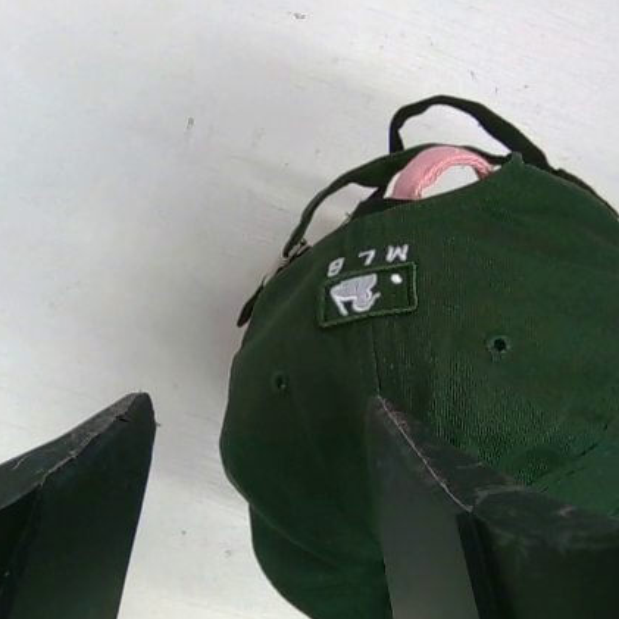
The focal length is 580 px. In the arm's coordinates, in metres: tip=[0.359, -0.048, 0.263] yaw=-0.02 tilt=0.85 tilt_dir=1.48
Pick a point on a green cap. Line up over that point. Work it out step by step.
Green cap: at (490, 303)
Going straight down, the gripper lands at: (254, 392)
Gap right in the image ≈ 0.066 m
Gap up in the image ≈ 0.027 m
Image right, in the arm's axes = (cos(yaw), sin(yaw)) = (cos(-0.02), sin(-0.02)) = (1.000, -0.020)
Image up, in the arm's axes = (-sin(yaw), cos(yaw)) = (0.020, 1.000)
Move = gap right × image right + gap up × image up = 0.066 × (1.000, -0.020) + 0.027 × (0.020, 1.000) = (0.067, 0.026) m
Target = tip + move = (0.359, -0.048) + (0.067, 0.026) = (0.426, -0.022) m
Length of the move = √(0.067² + 0.026²) = 0.072 m
Lined up already (within 0.02 m)? 0.072 ≥ 0.02, so no
